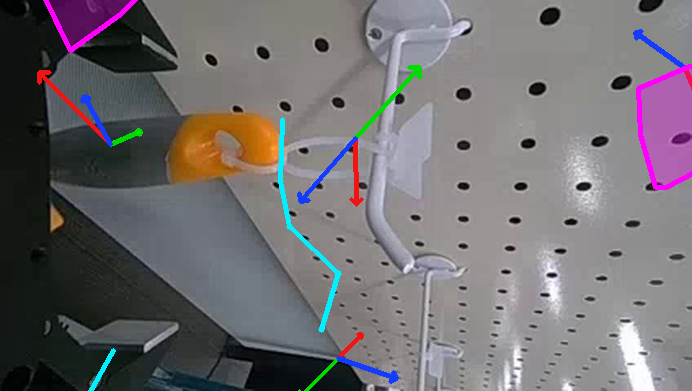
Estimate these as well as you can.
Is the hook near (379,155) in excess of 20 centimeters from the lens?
No
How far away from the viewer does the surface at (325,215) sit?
Around 24.3 centimeters
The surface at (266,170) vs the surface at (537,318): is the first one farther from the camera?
No
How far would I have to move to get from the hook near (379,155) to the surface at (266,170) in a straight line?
Around 3.3 centimeters
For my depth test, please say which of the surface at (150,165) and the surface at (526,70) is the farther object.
The surface at (526,70)
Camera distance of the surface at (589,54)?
Around 12.9 centimeters
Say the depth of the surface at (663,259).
Around 20.2 centimeters
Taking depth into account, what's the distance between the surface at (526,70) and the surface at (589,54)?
Around 2.1 centimeters
